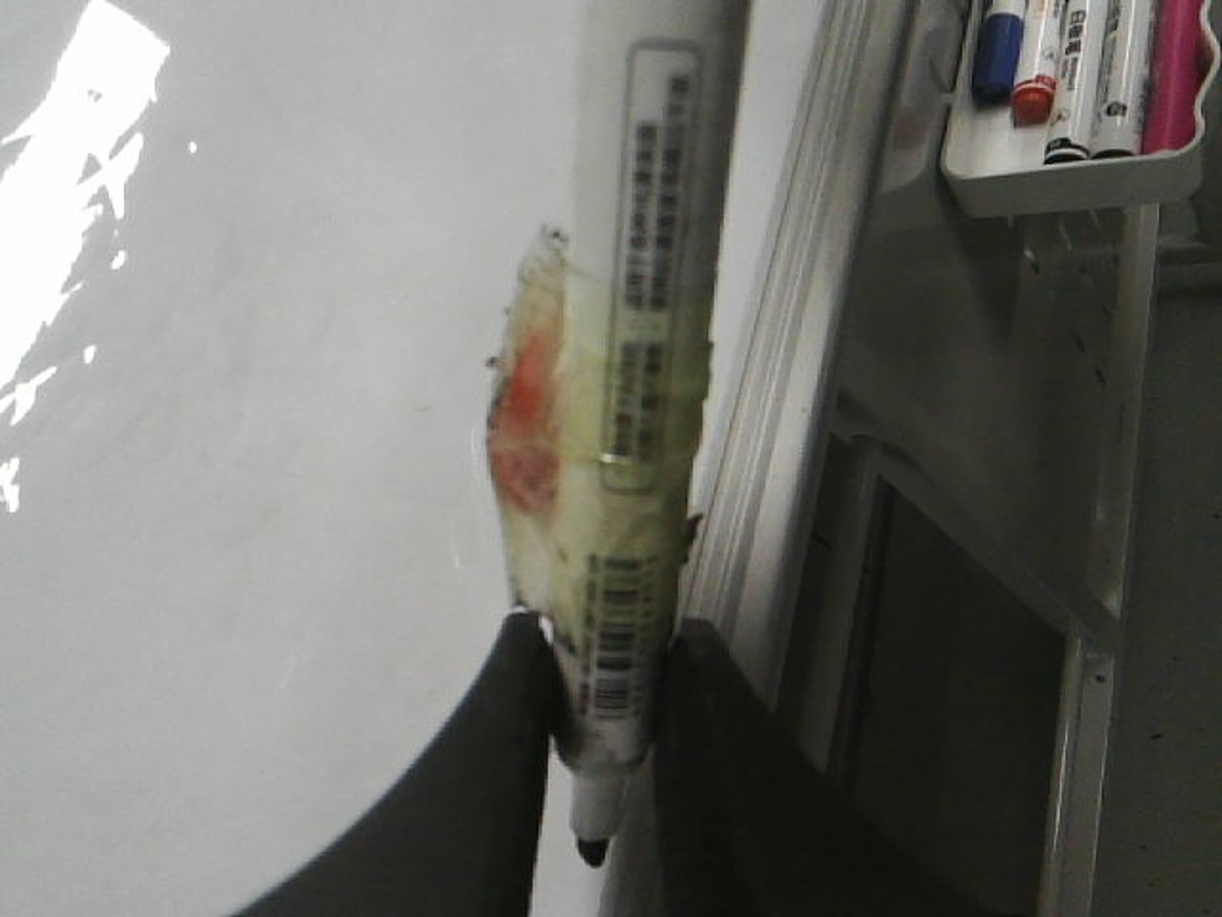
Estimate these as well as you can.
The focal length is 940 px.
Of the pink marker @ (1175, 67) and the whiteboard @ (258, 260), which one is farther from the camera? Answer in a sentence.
The pink marker is farther.
